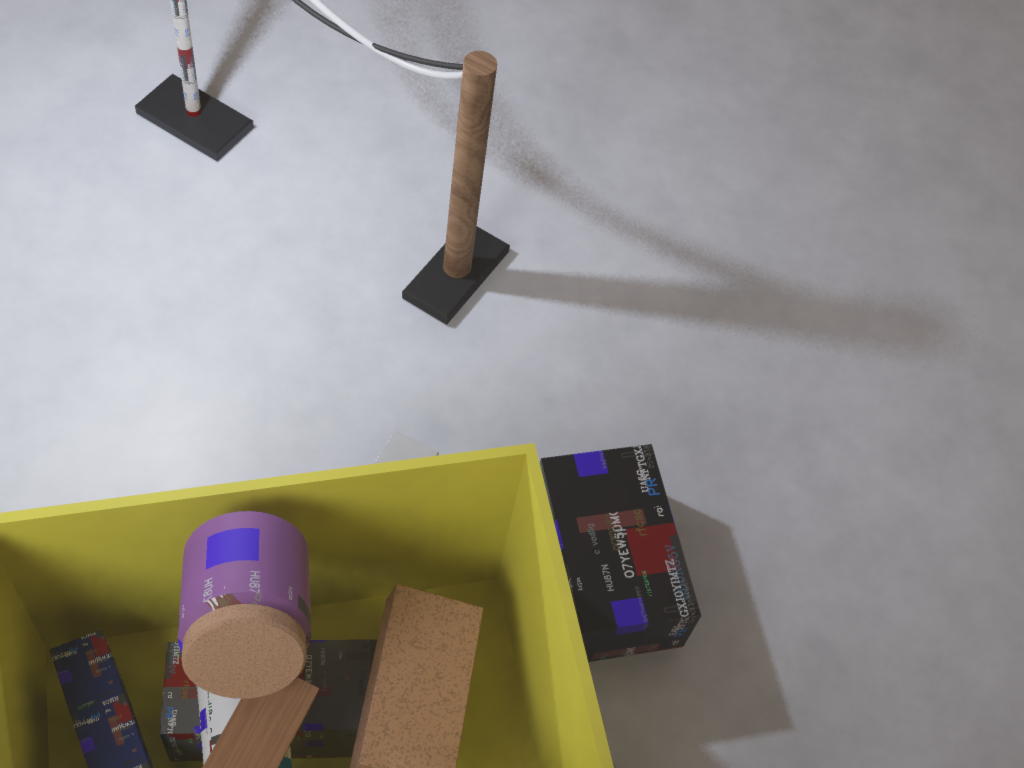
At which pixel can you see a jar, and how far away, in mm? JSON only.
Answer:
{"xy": [245, 605], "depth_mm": 825}

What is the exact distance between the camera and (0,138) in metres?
1.32

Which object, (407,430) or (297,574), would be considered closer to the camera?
(297,574)

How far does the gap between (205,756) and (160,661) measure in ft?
0.52

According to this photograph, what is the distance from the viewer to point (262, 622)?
0.82m

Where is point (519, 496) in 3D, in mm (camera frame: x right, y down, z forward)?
(6, 83, 986)

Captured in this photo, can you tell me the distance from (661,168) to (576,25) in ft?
0.72

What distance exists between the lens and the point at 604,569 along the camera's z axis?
106.7cm

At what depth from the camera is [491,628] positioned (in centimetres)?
110.1

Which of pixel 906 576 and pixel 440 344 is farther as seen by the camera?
pixel 440 344

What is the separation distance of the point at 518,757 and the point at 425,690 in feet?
0.44

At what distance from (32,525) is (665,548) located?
1.590 feet

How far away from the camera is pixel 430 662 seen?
96.8 centimetres

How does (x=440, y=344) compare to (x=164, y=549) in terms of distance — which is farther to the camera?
(x=440, y=344)

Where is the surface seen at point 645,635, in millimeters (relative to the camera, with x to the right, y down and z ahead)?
(107, 201, 1068)

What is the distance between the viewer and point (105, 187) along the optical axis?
4.278 feet

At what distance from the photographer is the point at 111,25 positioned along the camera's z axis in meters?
1.42

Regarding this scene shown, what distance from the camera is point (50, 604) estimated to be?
99.2cm
